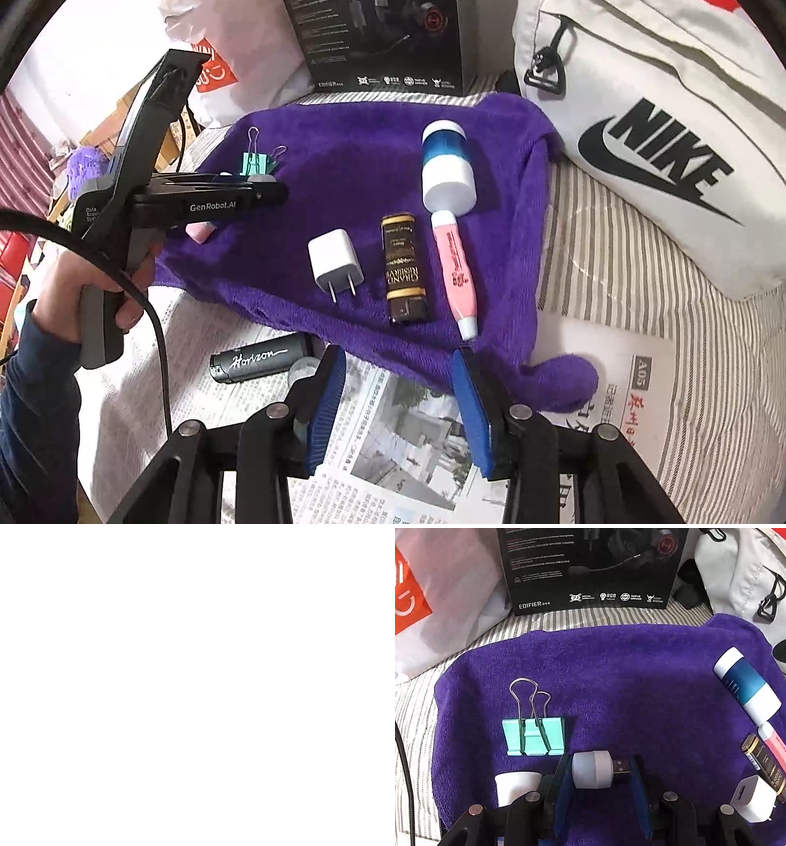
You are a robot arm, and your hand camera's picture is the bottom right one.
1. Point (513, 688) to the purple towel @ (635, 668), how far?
about 10.6cm
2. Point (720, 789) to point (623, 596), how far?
about 23.8cm
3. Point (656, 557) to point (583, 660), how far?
about 16.0cm
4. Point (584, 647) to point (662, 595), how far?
about 15.8cm
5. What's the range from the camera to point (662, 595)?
about 23.2cm
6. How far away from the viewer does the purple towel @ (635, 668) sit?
about 16.9cm
